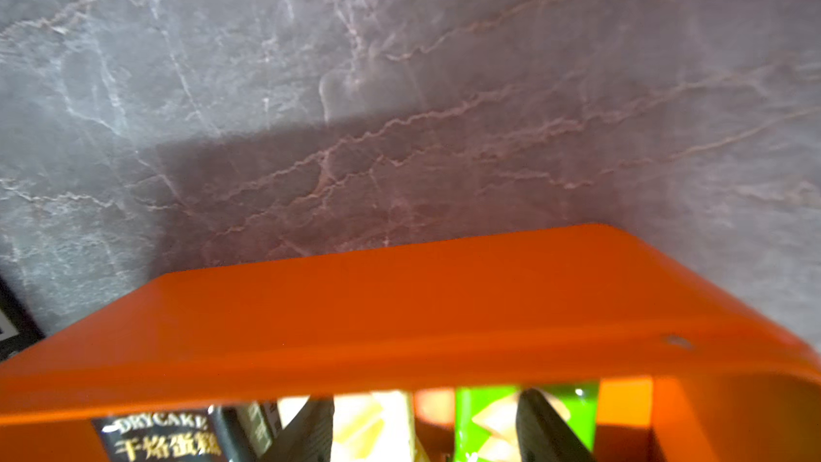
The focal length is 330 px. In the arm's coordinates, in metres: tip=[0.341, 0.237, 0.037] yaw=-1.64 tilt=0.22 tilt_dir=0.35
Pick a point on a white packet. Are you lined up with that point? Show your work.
White packet: pixel (369, 435)
Spot straight below the gripper: (429, 355)
Offset right in the image ≈ -0.018 m
Offset up in the image ≈ -0.016 m
Image right, in the arm's axes = (cos(yaw), sin(yaw)) = (cos(-1.64), sin(-1.64)) = (-0.069, -0.998)
Image up, in the arm's axes = (-sin(yaw), cos(yaw)) = (0.998, -0.069)
Move = offset right × image right + offset up × image up = -0.018 × (-0.069, -0.998) + (-0.016) × (0.998, -0.069) = (-0.015, 0.019) m
Target = tip + move = (0.341, 0.237) + (-0.015, 0.019) = (0.326, 0.256) m
Distance to move = √((-0.015)² + 0.019²) = 0.024 m
Lined up (within 0.02 m)? 0.024 ≥ 0.02, so no
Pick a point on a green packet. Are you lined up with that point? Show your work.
Green packet: pixel (490, 430)
Spot straight below the gripper: (429, 355)
Offset right in the image ≈ 0.022 m
Offset up in the image ≈ -0.017 m
Image right, in the arm's axes = (cos(yaw), sin(yaw)) = (cos(-1.64), sin(-1.64)) = (-0.069, -0.998)
Image up, in the arm's axes = (-sin(yaw), cos(yaw)) = (0.998, -0.069)
Move = offset right × image right + offset up × image up = 0.022 × (-0.069, -0.998) + (-0.017) × (0.998, -0.069) = (-0.018, -0.021) m
Target = tip + move = (0.341, 0.237) + (-0.018, -0.021) = (0.323, 0.216) m
Distance to move = √((-0.018)² + (-0.021)²) = 0.028 m
Lined up (within 0.02 m)? 0.028 ≥ 0.02, so no
